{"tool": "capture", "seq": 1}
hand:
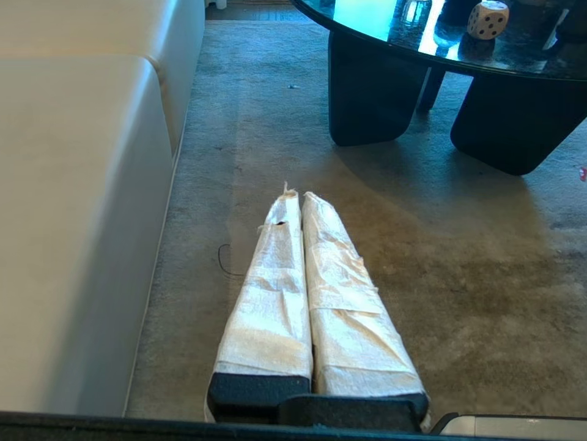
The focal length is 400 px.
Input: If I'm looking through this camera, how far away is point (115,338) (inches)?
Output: 17.9
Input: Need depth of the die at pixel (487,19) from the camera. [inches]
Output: 28.7
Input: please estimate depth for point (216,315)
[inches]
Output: 32.3
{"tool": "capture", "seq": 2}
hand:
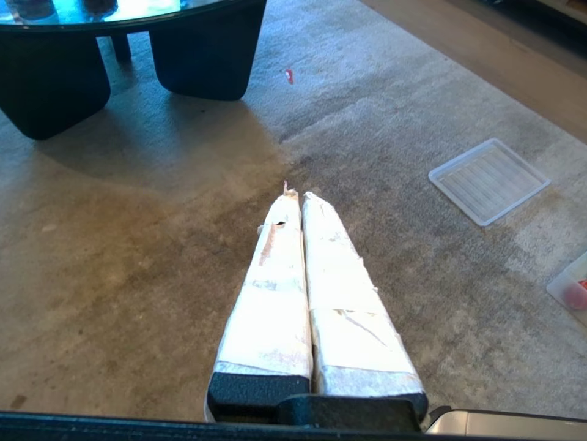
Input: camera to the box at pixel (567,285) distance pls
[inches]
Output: 33.9
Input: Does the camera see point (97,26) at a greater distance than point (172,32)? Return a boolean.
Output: false
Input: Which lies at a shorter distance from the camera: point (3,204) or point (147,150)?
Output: point (3,204)
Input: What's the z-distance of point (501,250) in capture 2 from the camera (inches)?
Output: 36.7
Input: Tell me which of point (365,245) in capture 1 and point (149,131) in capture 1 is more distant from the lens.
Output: point (365,245) in capture 1
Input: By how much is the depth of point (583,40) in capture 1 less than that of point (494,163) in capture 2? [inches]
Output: 11.7
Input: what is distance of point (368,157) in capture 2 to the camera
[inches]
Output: 41.2
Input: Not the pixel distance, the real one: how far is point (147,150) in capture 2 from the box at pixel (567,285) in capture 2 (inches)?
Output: 39.0
